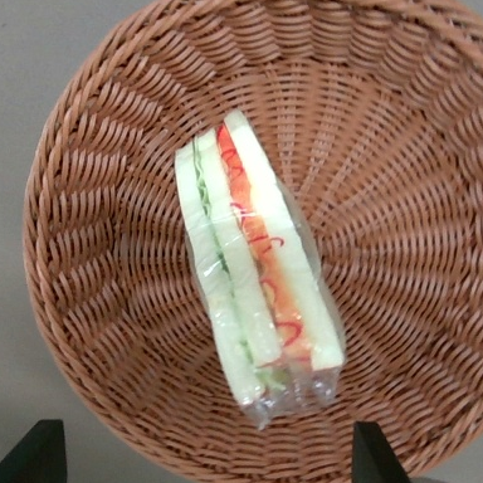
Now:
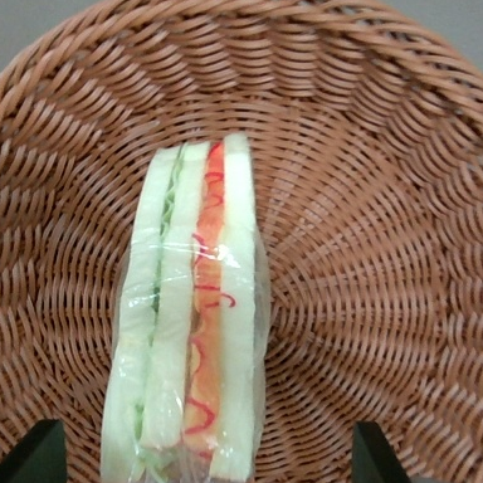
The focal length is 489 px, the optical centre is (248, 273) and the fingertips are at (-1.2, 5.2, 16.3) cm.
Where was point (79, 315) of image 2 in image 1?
[167, 308]
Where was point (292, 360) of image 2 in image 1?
[350, 277]
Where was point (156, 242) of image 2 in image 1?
[205, 221]
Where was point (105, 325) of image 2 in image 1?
[189, 308]
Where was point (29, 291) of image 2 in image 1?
[121, 305]
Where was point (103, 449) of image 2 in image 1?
[230, 382]
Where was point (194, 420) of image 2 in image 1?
[287, 335]
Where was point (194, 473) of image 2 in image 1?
[302, 372]
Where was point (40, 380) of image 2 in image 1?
[157, 371]
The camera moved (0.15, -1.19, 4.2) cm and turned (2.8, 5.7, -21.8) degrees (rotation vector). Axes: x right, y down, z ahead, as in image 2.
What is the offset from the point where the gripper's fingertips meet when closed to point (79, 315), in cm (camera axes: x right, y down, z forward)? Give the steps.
Same point in image 1: (167, 308)
Lens distortion: small
Without the rotation = (167, 308) rotated by (-2.8, -5.7, 21.8) degrees = (105, 290)
Shift in x = 105 − 79 = 26 px
Pixels from centre = 105 − 248 = -143 px
Depth = (focal length × move right − pixels from centre × move ahead) / shift = (489 × 0.15 − (-143) × 4.2) / 26 = (73.35 − (-600.6)) / 26 = 673.95 / 26 = 25.9 cm
Right of the camera = (x − centre x) × depth / focal length = (79 − 248) × 25.9 / 489 = -9.0 cm
Down from the camera = (y − centre y) × depth / focal length = (315 − 273) × 25.9 / 489 = 2.2 cm
From the fingertips = (right, down, depth) − fingertips = (-9.0, 2.2, 25.9) − (-1.2, 5.2, 16.3) = (-7.8, -3.0, 9.6) cm
Between the fingers? no
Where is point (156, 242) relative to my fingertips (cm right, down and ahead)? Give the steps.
Same point in image 1: (205, 221)
Lens distortion: small
Without the rotation = (205, 221) rotated by (-2.8, -5.7, 21.8) degrees = (175, 223)
Shift in x = 175 − 156 = 19 px
Pixels from centre = 175 − 248 = -73 px
Depth = (focal length × move right − pixels from centre × move ahead) / shift = (489 × 0.15 − (-73) × 4.2) / 19 = (73.35 − (-306.6)) / 19 = 379.95 / 19 = 20.0 cm
Right of the camera = (x − centre x) × depth / focal length = (156 − 248) × 20.0 / 489 = -3.8 cm
Down from the camera = (y − centre y) × depth / focal length = (242 − 273) × 20.0 / 489 = -1.3 cm
From the fingertips = (right, down, depth) − fingertips = (-3.8, -1.3, 20.0) − (-1.2, 5.2, 16.3) = (-2.6, -6.5, 3.7) cm
Between the fingers? no
